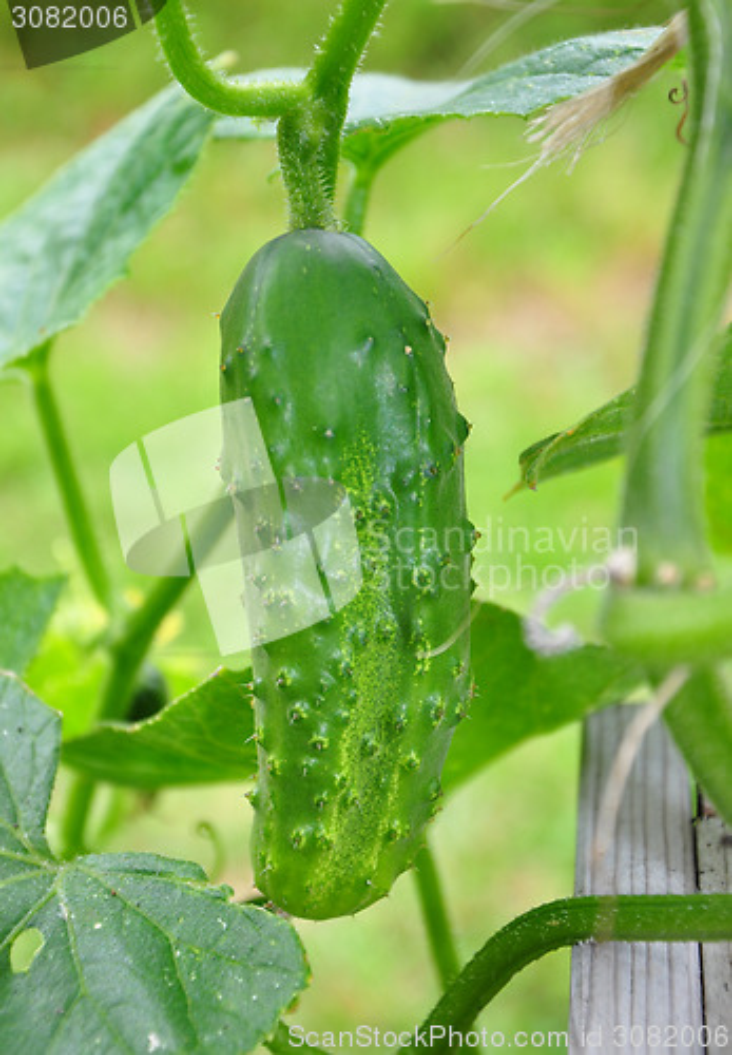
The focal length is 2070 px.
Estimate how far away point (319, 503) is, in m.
0.33
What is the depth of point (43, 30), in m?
0.42
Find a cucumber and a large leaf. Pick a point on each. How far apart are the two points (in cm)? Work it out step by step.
Cucumber: pixel (412, 566), depth ≈ 33.0 cm
Large leaf: pixel (465, 100), depth ≈ 38.5 cm
Gap across the image ≈ 8.6 cm
Depth gap = 38.5 − 33.0 = 5.5 cm
Distance = √(gap across the image² + depth gap²) = √(8.6² + 5.5²) = 10.2 cm
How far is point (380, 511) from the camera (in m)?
0.33
